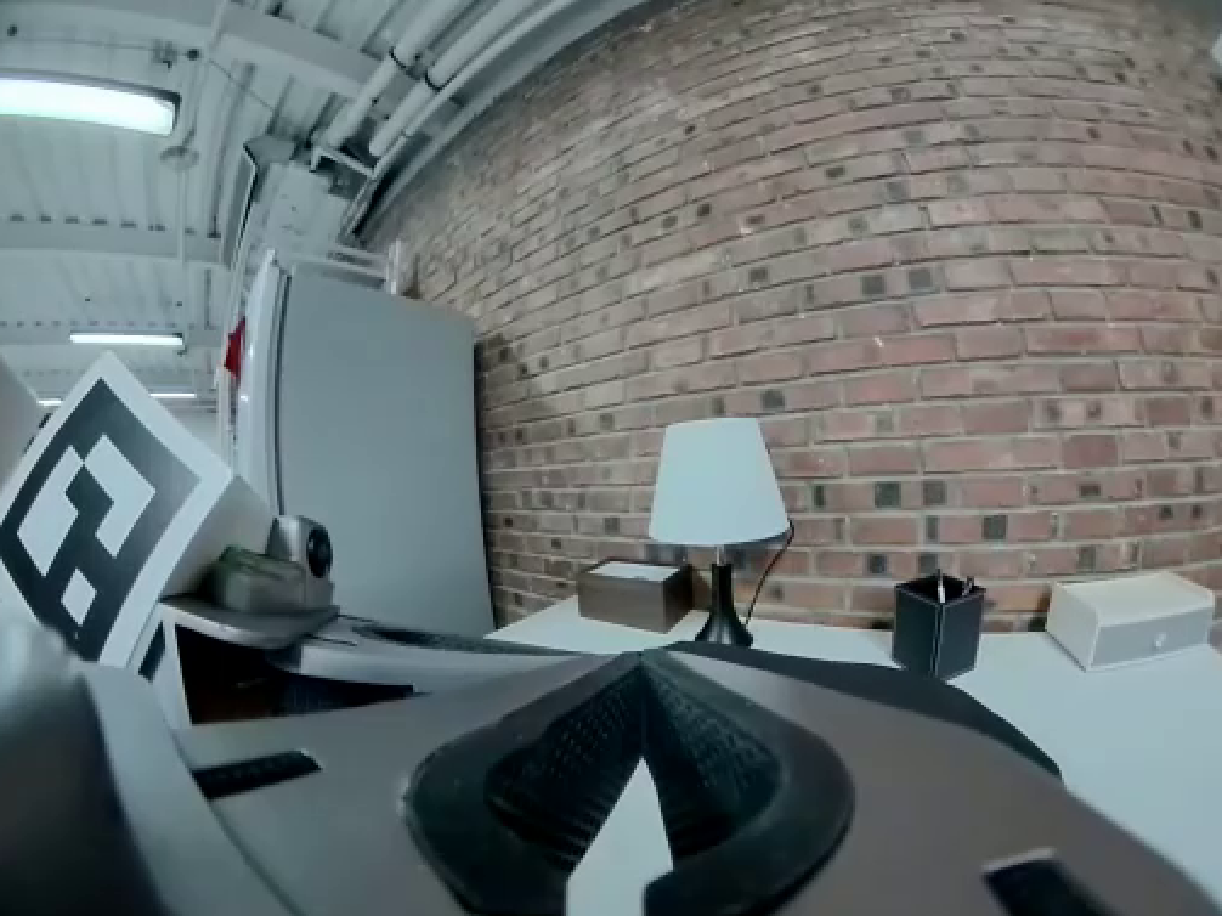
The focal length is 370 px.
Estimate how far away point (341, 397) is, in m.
0.658
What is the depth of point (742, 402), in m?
0.670
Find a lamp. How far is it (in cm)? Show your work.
Pixel: (717, 492)
Opposite edges: (652, 517), (767, 536)
Span in the image = √((767 - 652)² + (536 - 517)²) = 117 px
True span ≈ 16.7 cm
Depth = focal length · true span / span in the image = 370 · 16.7 / 117 = 52.8 cm
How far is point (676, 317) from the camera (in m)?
0.727
